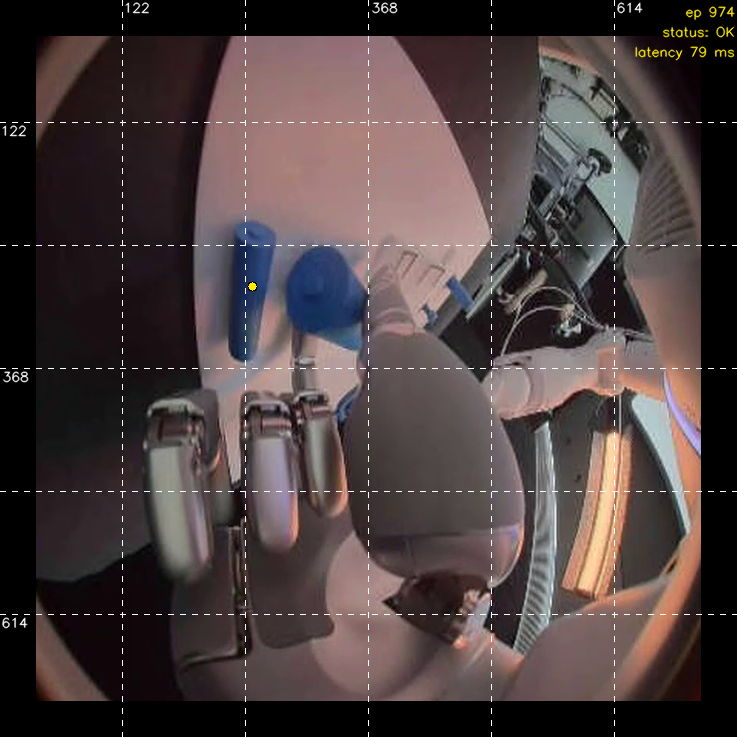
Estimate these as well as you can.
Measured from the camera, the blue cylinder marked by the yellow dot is 6.5 centimetres away.
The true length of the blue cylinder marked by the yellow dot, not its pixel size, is 4.9 centimetres.
